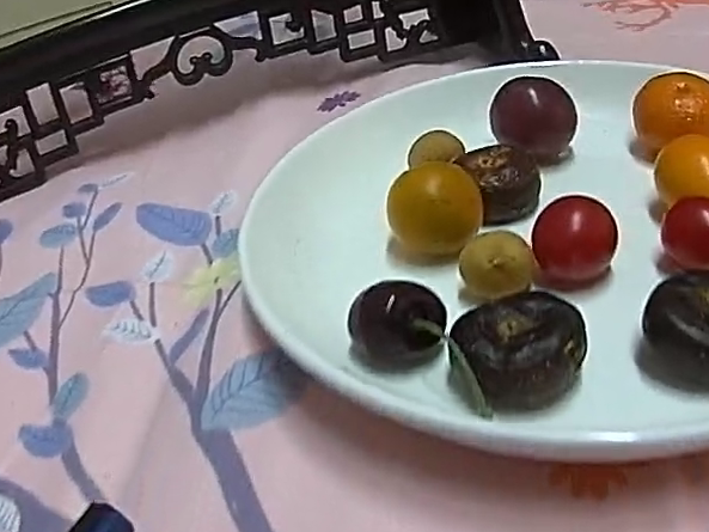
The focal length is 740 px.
**I need the small yellowish round fruit at <495, 269> at the white plate at <316, 248>. Do I move it left or right in the picture?**
Left.

**Is the dark cherry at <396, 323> under 7 cm across?**
Yes.

**If the dark cherry at <396, 323> marks the destination, how far should the small yellowish round fruit at <495, 269> travel left/right, up/down and forward/back as the camera sees it? Give it in centimeters.**
3.3 cm left / 1.7 cm down / 2.5 cm back.

